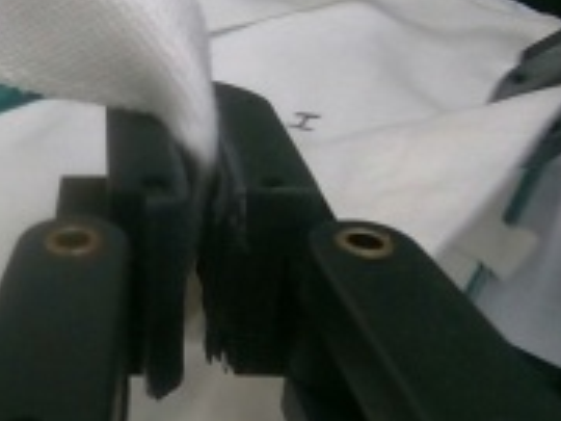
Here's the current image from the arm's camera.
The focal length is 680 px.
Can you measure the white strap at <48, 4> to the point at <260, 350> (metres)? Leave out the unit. 0.06
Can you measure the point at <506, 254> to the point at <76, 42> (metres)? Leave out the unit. 0.24
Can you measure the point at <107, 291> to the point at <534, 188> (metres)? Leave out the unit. 0.30
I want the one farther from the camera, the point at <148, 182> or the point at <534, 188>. point at <534, 188>
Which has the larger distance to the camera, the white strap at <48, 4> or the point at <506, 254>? point at <506, 254>
